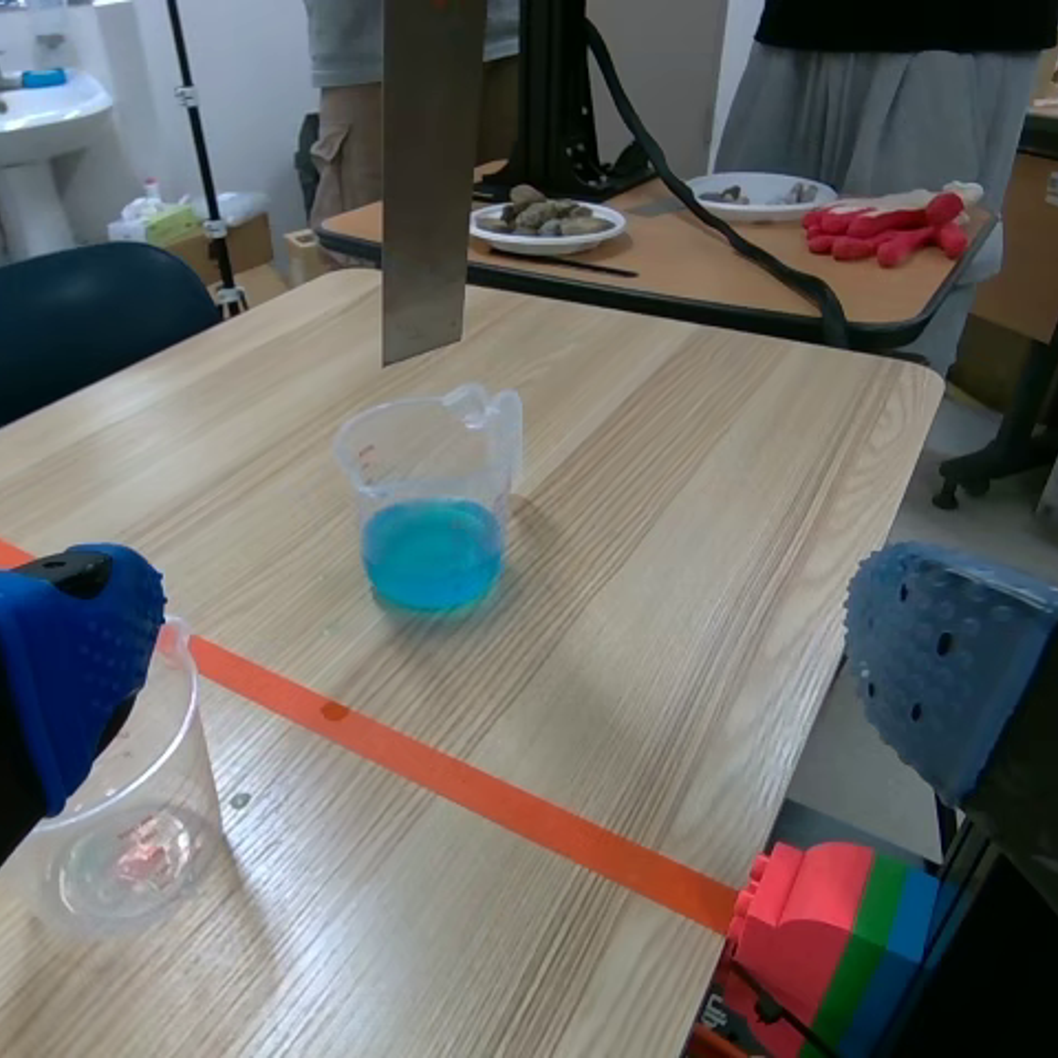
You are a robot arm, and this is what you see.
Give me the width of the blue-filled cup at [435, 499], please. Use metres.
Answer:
About 0.08 m across.
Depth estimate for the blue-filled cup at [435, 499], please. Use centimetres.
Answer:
42 cm, roughly.
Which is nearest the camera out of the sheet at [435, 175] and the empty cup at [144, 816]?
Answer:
The empty cup, it seems.
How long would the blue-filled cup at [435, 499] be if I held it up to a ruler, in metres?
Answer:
Somewhere around 0.12 m.
